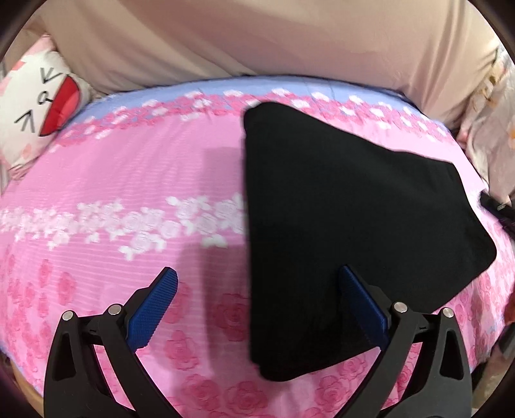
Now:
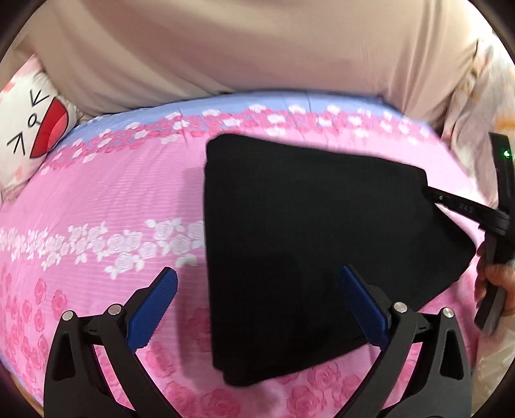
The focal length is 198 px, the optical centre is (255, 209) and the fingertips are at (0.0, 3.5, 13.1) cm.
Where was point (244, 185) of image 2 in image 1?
[282, 162]
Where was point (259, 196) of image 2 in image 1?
[298, 175]
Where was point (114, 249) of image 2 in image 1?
[130, 228]
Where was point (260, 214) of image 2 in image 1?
[300, 193]
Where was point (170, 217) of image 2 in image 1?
[194, 194]
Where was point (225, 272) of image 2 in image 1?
[265, 253]
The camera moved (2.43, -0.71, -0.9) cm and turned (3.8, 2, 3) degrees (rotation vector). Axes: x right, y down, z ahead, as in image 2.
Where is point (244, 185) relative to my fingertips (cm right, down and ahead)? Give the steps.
Match in image 1: (282, 162)
Lens distortion: small
Corrected for the turn = (282, 162) rotated by (-3.8, -2, -3) degrees = (273, 175)
Parallax in x = 273 - 244 = 29 px
Pixels from centre = 273 - 255 = 18 px
Depth = (focal length * move right - pixels from centre * move ahead) / parallax = (198 * 2.43 - 18 * (-0.9)) / 29 = (481.14 - (-16.2)) / 29 = 497.34 / 29 = 17.1 cm
Right of the camera = (x - centre x) * depth / focal length = (244 - 255) * 17.1 / 198 = -1.0 cm
Down from the camera = (y - centre y) * depth / focal length = (185 - 209) * 17.1 / 198 = -2.1 cm
Offset = (right, down, depth) - fingertips = (-1.0, -2.1, 17.1) - (0.0, 3.5, 13.1) = (-1.0, -5.6, 4.0) cm
Between the fingers? no
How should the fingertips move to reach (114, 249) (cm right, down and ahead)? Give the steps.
Match in image 1: (130, 228)
Lens distortion: too large to triangulate
Depth ~ 17.4 cm
Right of the camera ~ -15.6 cm
Down from the camera ~ 4.5 cm
Offset = (right, down, depth) - fingertips = (-15.6, 4.5, 17.4) - (0.0, 3.5, 13.1) = (-15.6, 1.0, 4.3) cm
Between the fingers? no
